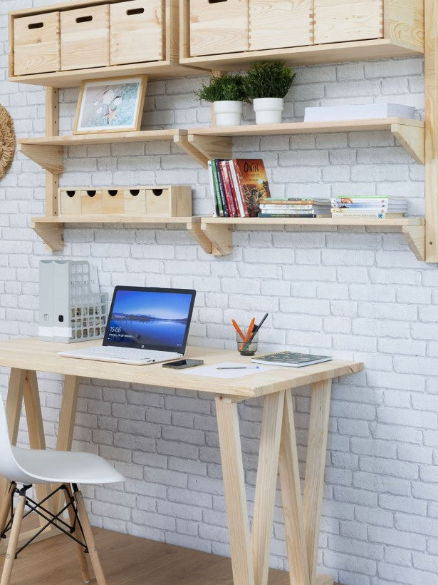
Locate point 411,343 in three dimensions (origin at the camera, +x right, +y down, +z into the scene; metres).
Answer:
(0.64, 0.17, 3.16)

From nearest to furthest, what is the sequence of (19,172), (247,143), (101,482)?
1. (101,482)
2. (247,143)
3. (19,172)

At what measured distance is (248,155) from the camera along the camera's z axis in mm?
3494

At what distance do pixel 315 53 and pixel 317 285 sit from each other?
2.61 ft

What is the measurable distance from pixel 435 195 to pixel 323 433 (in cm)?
89

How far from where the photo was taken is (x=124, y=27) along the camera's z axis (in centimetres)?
345

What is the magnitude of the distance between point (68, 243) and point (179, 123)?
0.76 m

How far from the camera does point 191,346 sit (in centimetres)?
367

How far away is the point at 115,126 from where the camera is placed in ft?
11.9

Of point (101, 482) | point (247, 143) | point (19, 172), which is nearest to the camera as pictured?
point (101, 482)

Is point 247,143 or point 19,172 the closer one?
point 247,143

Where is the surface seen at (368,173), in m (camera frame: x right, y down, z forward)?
(0.50, -0.40, 3.22)

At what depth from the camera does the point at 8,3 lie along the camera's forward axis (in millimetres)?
4161

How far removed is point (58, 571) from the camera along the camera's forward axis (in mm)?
3458

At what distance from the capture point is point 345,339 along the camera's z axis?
10.9 feet

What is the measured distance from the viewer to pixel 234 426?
9.24 ft

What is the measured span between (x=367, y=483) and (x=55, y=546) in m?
1.29

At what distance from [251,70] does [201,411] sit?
130 cm

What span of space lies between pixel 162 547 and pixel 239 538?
95cm

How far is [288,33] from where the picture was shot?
3.06m

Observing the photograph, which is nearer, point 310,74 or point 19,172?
point 310,74

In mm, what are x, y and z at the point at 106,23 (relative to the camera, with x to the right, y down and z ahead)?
(-414, -985, 3486)
